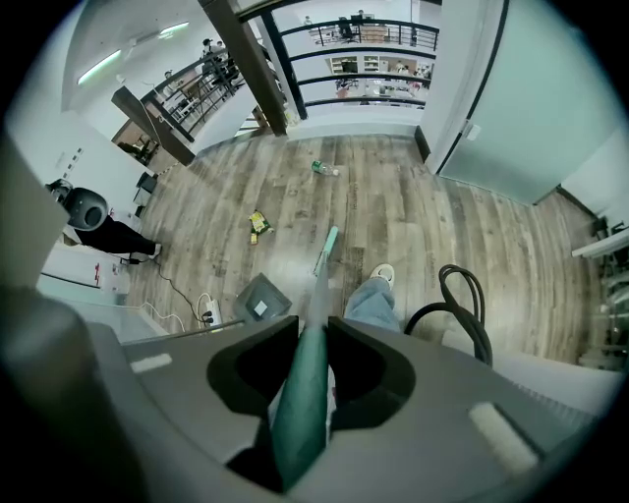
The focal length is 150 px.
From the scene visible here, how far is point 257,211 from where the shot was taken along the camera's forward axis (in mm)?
903

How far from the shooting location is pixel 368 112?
87.4 centimetres

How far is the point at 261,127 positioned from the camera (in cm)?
282.0

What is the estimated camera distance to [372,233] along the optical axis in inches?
28.40

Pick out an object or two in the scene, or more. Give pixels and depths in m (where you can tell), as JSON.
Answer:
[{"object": "teal broom handle", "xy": [303, 403]}, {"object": "plastic bottle", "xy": [324, 169], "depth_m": 0.888}, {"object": "railing", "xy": [354, 74]}]

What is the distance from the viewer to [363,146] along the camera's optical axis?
89.6cm

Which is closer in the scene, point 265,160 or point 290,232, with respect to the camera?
point 290,232

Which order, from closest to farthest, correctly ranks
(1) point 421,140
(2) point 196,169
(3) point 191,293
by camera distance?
1. (1) point 421,140
2. (3) point 191,293
3. (2) point 196,169

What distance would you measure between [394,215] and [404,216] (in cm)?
5.4

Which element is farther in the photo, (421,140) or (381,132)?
(381,132)

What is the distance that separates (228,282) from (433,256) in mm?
1156

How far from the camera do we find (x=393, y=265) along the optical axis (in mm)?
656

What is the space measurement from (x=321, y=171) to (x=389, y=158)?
45.7 centimetres

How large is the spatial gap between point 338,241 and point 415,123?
106.0 centimetres

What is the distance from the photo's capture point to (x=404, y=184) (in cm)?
75.7

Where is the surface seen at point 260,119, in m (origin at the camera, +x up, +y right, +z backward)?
(2.939, -1.249, -2.673)

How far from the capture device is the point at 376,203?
75.9 centimetres

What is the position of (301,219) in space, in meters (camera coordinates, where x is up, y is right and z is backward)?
(0.156, -0.080, -0.834)
